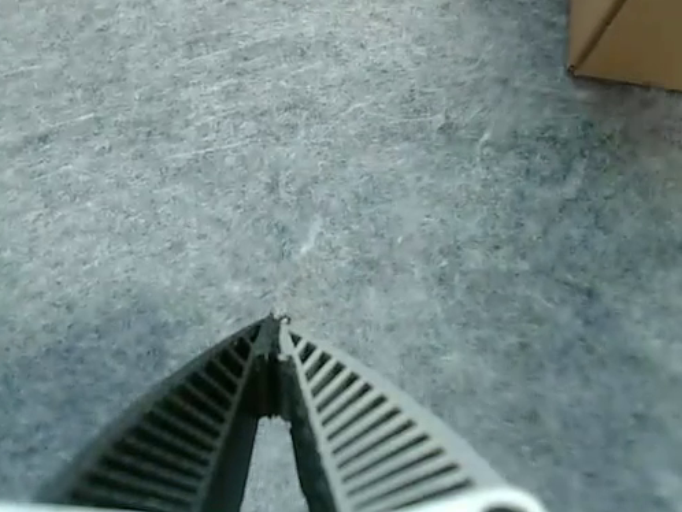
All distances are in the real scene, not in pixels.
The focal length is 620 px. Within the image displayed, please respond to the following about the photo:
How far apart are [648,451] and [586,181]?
80mm

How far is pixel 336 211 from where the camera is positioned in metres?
0.186

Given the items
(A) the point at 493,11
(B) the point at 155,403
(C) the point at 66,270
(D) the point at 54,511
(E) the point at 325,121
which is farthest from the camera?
(A) the point at 493,11

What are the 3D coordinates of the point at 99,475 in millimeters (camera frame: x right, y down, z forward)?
(-33, 30, 84)

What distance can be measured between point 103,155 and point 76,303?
48 millimetres

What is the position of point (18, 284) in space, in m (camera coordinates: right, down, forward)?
(-0.091, 0.008, 0.171)

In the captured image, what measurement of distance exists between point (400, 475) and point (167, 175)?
0.425ft

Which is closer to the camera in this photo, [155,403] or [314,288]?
[155,403]

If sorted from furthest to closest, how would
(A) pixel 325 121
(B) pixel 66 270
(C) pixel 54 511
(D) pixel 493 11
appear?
(D) pixel 493 11, (A) pixel 325 121, (B) pixel 66 270, (C) pixel 54 511

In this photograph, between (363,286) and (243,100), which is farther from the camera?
(243,100)

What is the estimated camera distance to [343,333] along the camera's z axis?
0.564 ft

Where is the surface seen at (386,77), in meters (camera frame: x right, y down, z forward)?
(0.015, -0.060, 0.207)

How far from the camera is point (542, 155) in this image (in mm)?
199

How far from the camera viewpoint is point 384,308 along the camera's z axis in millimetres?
175

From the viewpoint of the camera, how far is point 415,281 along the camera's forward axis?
0.179m

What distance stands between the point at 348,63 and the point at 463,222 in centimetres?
6.8

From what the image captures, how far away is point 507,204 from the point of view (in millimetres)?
191

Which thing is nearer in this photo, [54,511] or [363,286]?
[54,511]

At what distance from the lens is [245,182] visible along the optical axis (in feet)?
0.615

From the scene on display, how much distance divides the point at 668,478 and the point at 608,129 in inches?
4.18

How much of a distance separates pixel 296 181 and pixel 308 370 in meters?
0.088

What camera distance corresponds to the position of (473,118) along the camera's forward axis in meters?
0.202

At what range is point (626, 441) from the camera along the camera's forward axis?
166 mm
